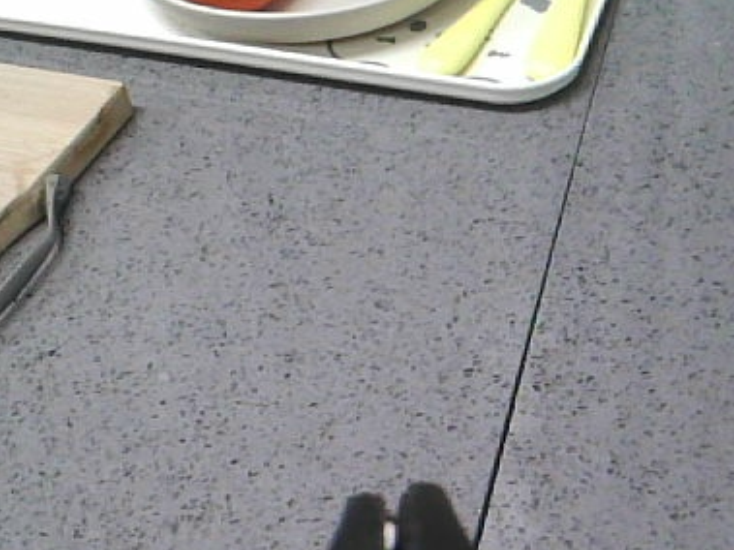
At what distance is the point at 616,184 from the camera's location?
391 millimetres

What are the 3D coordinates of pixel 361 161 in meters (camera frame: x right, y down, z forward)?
(-0.002, -0.049, 0.416)

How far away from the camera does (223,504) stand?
0.973ft

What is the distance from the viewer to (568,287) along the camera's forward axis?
13.83 inches

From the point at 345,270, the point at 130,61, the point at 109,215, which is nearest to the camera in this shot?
the point at 345,270

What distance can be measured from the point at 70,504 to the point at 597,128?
0.265m

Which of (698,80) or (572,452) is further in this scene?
(698,80)

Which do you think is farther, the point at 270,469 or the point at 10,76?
the point at 10,76

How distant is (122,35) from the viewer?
483 millimetres

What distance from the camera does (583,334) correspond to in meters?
0.334

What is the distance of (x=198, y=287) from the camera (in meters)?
0.367

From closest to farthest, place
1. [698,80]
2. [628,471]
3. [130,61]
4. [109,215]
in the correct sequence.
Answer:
1. [628,471]
2. [109,215]
3. [698,80]
4. [130,61]

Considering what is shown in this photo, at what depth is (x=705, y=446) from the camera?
0.297m

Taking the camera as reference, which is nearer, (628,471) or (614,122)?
(628,471)

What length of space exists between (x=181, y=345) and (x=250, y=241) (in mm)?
59

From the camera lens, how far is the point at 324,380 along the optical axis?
32.8 centimetres

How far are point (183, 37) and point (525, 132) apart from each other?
17.7 cm

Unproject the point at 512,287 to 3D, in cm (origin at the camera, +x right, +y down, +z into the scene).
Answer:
(5.4, 0.5, 35.3)

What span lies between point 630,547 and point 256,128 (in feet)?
0.833

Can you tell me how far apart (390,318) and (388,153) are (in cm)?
9.9

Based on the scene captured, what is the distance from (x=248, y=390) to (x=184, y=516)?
0.051 m

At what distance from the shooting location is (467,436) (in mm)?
306

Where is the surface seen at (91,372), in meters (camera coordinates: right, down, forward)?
(-0.097, 0.035, 0.340)
